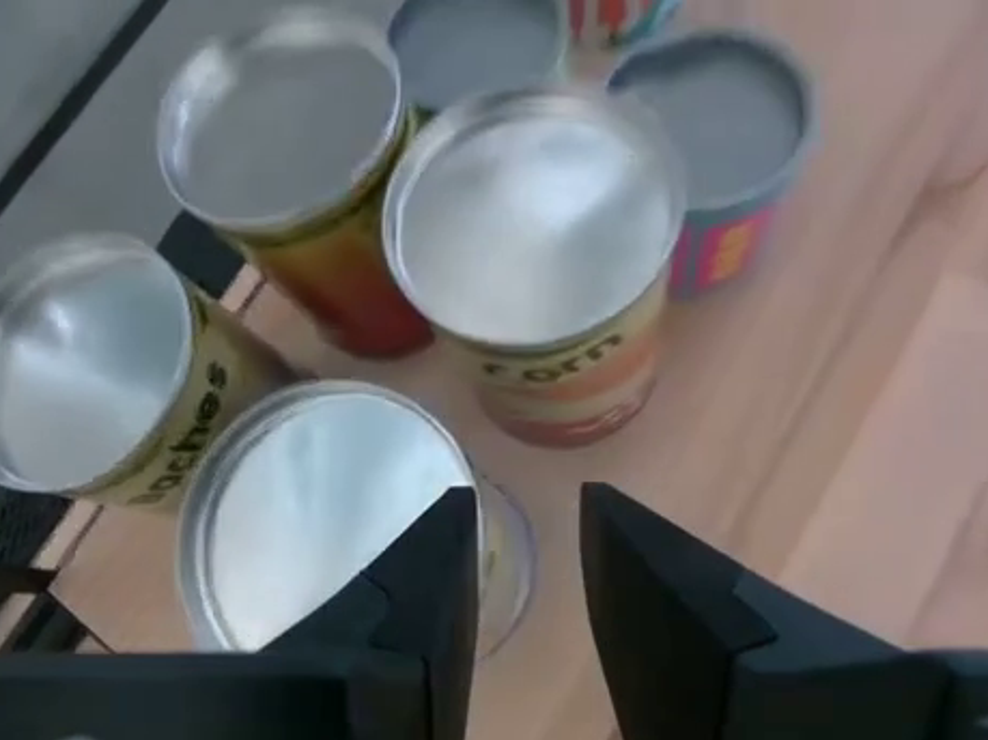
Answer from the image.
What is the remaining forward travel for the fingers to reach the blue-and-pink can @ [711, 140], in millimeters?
Around 112 mm forward.
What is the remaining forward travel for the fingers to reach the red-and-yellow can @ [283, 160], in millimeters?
Around 84 mm forward.
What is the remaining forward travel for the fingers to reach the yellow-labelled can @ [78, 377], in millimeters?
Around 64 mm forward.
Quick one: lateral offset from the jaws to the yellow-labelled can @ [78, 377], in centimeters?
Around 10.4 cm left.
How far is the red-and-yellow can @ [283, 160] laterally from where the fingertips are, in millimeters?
Should be 54 mm left.
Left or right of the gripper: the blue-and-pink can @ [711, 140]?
Right, judging by the image.
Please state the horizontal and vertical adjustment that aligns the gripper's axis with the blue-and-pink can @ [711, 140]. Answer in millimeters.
It's 60 mm right and 56 mm up.
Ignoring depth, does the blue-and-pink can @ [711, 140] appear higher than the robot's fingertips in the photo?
Yes.
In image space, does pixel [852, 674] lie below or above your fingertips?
Pixel [852, 674] appears below the fingertips in the photo.
